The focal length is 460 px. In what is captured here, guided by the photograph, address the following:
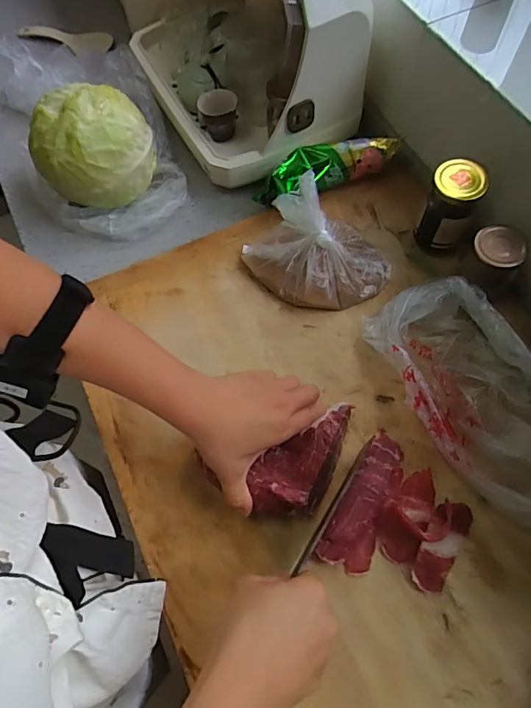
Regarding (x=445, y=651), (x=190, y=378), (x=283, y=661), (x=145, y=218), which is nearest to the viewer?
(x=283, y=661)

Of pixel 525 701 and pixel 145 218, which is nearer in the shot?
pixel 525 701

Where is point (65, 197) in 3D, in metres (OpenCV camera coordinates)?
(-0.274, -0.214, 0.633)

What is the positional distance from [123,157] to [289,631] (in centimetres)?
55.6

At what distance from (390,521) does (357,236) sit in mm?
351

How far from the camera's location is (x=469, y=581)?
1.476ft

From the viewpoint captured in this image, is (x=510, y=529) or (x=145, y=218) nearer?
(x=510, y=529)

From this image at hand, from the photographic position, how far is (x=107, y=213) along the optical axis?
63.2 cm

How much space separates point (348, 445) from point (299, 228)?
0.889 ft

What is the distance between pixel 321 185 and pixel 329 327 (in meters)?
0.20

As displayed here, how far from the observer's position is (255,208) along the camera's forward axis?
0.67 metres

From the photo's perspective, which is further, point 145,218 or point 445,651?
point 145,218

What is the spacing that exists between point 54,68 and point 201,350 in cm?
52.6

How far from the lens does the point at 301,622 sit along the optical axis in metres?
0.32

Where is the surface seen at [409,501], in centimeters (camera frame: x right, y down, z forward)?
(14.8, 15.2, 47.7)

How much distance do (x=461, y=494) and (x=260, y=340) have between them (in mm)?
277

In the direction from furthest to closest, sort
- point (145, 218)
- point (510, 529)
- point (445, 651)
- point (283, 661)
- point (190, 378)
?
point (145, 218) → point (510, 529) → point (445, 651) → point (190, 378) → point (283, 661)

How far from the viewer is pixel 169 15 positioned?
787 mm

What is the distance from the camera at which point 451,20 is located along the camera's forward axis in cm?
59.4

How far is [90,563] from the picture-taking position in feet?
1.14

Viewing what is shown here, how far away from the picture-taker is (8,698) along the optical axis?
21.1 cm

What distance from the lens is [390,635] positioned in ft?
1.42

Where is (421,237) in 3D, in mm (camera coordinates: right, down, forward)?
(197, -148, 585)
